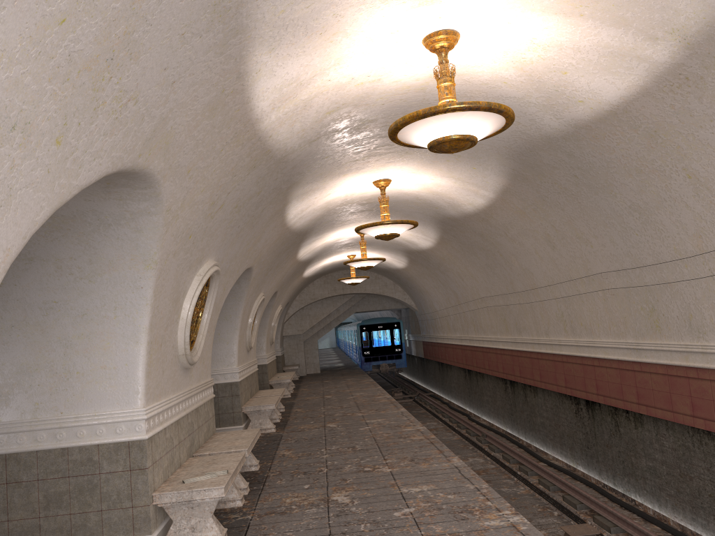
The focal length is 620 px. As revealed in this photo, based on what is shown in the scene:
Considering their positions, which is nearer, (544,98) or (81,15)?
(81,15)

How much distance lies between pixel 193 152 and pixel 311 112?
5.22ft

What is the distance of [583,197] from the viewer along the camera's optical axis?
24.9 ft

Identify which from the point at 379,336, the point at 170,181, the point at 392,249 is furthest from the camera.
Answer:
the point at 379,336

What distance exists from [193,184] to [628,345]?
6.11 meters

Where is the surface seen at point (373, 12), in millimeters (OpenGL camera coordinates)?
(110, 1797, -4349)

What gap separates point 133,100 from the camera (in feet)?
10.7

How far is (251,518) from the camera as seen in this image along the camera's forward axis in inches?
235

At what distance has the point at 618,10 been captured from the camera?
441cm

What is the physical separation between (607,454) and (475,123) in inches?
265

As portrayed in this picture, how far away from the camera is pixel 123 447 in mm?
5190

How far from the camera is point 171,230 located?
5.03 meters

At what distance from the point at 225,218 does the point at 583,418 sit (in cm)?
689

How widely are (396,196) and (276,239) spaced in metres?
2.33

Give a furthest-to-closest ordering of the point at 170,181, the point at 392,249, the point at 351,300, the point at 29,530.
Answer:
the point at 351,300 → the point at 392,249 → the point at 29,530 → the point at 170,181

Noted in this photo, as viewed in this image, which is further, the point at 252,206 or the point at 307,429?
the point at 307,429

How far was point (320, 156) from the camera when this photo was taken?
7373 mm

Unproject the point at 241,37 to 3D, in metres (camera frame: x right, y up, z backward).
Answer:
(-0.69, 1.38, -3.71)

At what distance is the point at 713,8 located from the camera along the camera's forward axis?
4035 millimetres

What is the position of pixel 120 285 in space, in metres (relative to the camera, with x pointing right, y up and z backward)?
(-1.95, -0.15, -5.09)

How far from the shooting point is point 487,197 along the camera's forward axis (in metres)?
9.65

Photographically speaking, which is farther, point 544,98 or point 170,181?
point 544,98

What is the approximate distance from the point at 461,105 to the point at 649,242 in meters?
3.70
